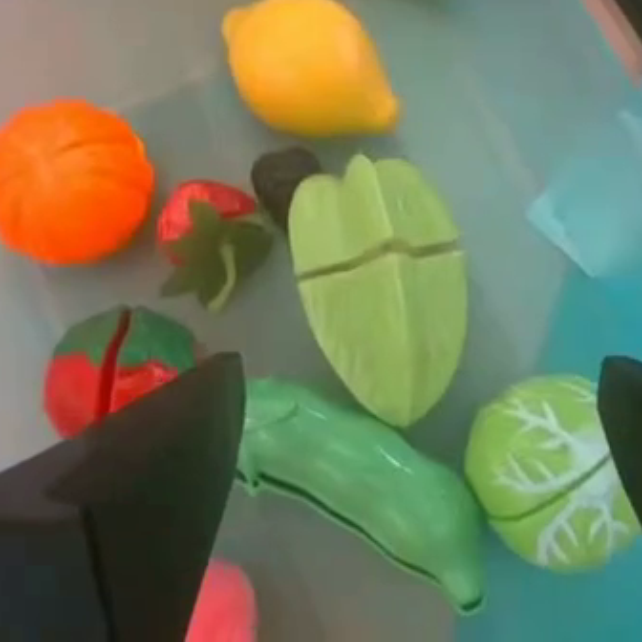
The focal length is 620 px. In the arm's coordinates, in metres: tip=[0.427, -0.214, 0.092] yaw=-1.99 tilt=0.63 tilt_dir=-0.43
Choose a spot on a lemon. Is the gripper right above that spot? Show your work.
Lemon: at (299, 46)
Spot straight below the gripper: (394, 426)
Offset right in the image ≈ -0.029 m
Offset up in the image ≈ 0.111 m
Image right, in the arm's axes = (cos(yaw), sin(yaw)) = (cos(-1.99), sin(-1.99)) = (-0.407, -0.913)
Image up, in the arm's axes = (-sin(yaw), cos(yaw)) = (0.913, -0.407)
Move = offset right × image right + offset up × image up = -0.029 × (-0.407, -0.913) + 0.111 × (0.913, -0.407) = (0.113, -0.019) m
Target = tip + move = (0.427, -0.214) + (0.113, -0.019) = (0.540, -0.233) m
Distance to move = √(0.113² + (-0.019)²) = 0.115 m
Lined up (within 0.02 m)? 0.115 ≥ 0.02, so no
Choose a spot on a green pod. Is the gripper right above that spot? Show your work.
Green pod: at (320, 453)
Spot straight below the gripper: (394, 426)
Offset right in the image ≈ -0.021 m
Offset up in the image ≈ -0.008 m
Image right, in the arm's axes = (cos(yaw), sin(yaw)) = (cos(-1.99), sin(-1.99)) = (-0.407, -0.913)
Image up, in the arm's axes = (-sin(yaw), cos(yaw)) = (0.913, -0.407)
Move = offset right × image right + offset up × image up = -0.021 × (-0.407, -0.913) + (-0.008) × (0.913, -0.407) = (0.001, 0.022) m
Target = tip + move = (0.427, -0.214) + (0.001, 0.022) = (0.428, -0.192) m
Distance to move = √(0.001² + 0.022²) = 0.022 m
Lined up (within 0.02 m)? 0.022 ≥ 0.02, so no
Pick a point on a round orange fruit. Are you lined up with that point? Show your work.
Round orange fruit: at (65, 171)
Spot straight below the gripper: (394, 426)
Offset right in the image ≈ -0.097 m
Offset up in the image ≈ 0.072 m
Image right, in the arm's axes = (cos(yaw), sin(yaw)) = (cos(-1.99), sin(-1.99)) = (-0.407, -0.913)
Image up, in the arm's axes = (-sin(yaw), cos(yaw)) = (0.913, -0.407)
Move = offset right × image right + offset up × image up = -0.097 × (-0.407, -0.913) + 0.072 × (0.913, -0.407) = (0.105, 0.059) m
Target = tip + move = (0.427, -0.214) + (0.105, 0.059) = (0.532, -0.155) m
Distance to move = √(0.105² + 0.059²) = 0.120 m
Lined up (within 0.02 m)? 0.120 ≥ 0.02, so no
